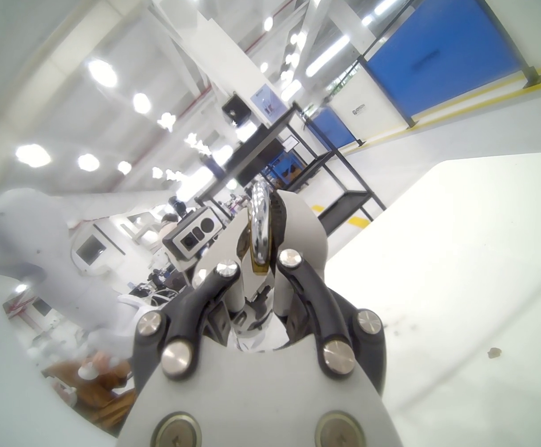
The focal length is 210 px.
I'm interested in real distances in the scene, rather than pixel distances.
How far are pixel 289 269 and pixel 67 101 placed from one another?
16.386 feet

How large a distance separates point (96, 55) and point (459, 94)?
193.74 inches

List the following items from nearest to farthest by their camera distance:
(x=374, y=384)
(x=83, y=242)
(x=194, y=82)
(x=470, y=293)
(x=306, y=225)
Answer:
(x=374, y=384) → (x=306, y=225) → (x=470, y=293) → (x=194, y=82) → (x=83, y=242)

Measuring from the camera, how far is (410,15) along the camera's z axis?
1746 millimetres

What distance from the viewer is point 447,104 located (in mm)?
2141

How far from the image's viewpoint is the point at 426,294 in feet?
1.110

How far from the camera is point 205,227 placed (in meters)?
0.244

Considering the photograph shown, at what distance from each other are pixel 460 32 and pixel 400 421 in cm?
262.5

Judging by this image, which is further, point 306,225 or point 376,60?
point 376,60

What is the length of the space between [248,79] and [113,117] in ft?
9.105

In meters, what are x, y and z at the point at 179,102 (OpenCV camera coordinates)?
(-2.128, -2.839, 4.734)

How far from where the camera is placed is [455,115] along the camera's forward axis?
6.689 ft

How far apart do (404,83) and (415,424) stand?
3166 millimetres

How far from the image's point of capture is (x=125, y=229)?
5.392 metres

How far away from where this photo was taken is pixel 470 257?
326 millimetres

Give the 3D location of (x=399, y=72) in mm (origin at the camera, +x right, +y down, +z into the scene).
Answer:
(1495, -1736, 2300)

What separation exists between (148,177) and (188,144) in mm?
1423

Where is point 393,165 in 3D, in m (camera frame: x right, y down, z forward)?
(1.413, -0.658, 2.397)

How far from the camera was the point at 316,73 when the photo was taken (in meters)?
4.602

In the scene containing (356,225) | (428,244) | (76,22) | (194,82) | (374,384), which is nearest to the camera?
(374,384)

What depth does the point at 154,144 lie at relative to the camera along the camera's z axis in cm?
516.2

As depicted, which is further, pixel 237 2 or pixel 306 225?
pixel 237 2
